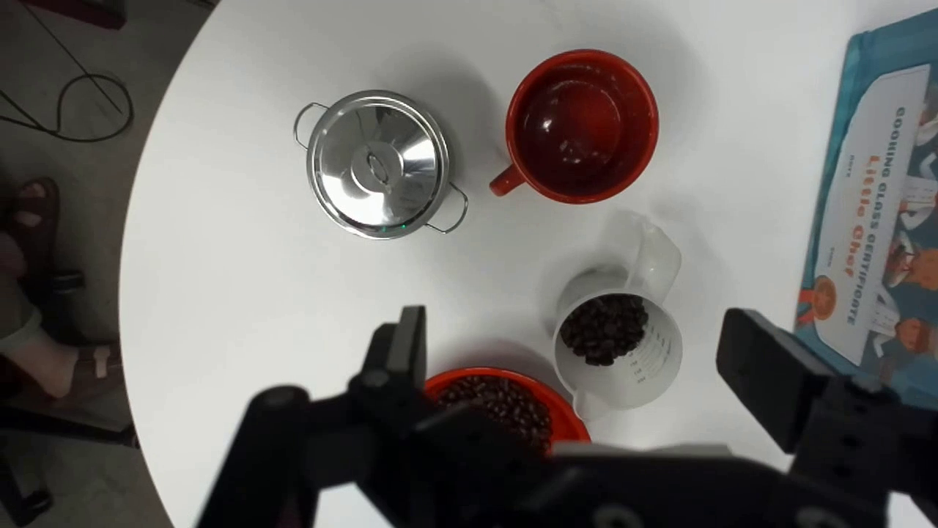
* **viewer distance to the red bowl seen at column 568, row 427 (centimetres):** 44.4
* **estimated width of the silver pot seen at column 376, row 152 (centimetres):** 10.0
